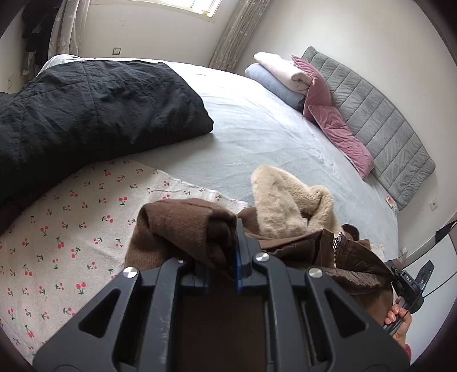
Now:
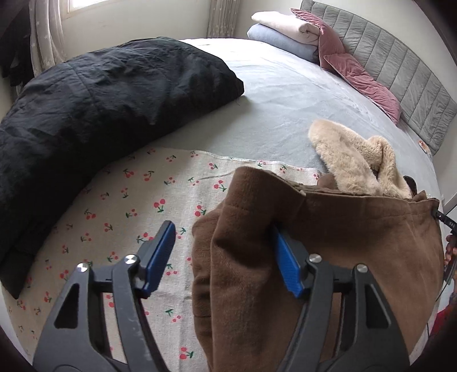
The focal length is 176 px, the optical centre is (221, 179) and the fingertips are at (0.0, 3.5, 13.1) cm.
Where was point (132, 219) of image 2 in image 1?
[102, 204]
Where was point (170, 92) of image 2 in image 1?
[151, 120]
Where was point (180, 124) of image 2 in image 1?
[152, 147]
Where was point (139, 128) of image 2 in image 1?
[122, 143]
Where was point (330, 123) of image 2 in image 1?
[271, 169]
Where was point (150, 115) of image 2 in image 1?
[131, 135]
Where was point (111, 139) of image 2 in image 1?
[102, 146]
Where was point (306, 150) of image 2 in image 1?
[246, 187]
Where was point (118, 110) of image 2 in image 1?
[111, 126]
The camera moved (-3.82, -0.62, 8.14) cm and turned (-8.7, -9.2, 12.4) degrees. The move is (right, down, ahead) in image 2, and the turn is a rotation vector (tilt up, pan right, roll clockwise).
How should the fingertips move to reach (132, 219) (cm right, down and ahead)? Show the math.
Same point in image 1: (102, 204)
Lens distortion: too large to triangulate
Estimated depth ≈ 16.3 cm
Right of the camera ≈ -9.3 cm
Down from the camera ≈ 4.1 cm
From the fingertips = (right, down, depth) - fingertips = (-9.3, 4.1, 16.3) - (0.0, 3.5, 13.1) = (-9.3, 0.6, 3.2) cm
If I closed now, would that point be between the fingertips? no
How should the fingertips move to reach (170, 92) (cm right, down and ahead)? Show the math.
Same point in image 1: (151, 120)
Lens distortion: too large to triangulate
Estimated depth ≈ 22.6 cm
Right of the camera ≈ -7.3 cm
Down from the camera ≈ -12.7 cm
From the fingertips = (right, down, depth) - fingertips = (-7.3, -12.7, 22.6) - (0.0, 3.5, 13.1) = (-7.3, -16.2, 9.5) cm
If I closed now, would that point be between the fingertips? no
